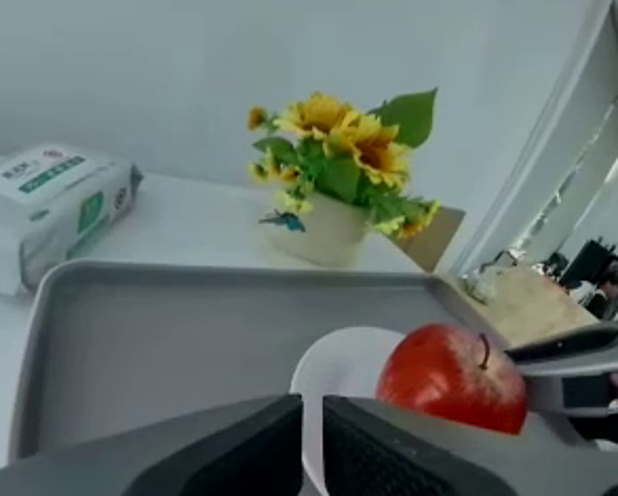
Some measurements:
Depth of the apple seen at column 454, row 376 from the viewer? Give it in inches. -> 5.3 inches
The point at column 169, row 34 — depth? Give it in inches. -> 16.2 inches
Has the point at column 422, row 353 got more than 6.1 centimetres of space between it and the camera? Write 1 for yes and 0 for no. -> 1
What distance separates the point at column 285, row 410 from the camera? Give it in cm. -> 9.0 centimetres
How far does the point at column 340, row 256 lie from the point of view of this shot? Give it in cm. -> 33.7 centimetres
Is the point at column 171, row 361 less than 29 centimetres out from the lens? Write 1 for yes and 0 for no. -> 1
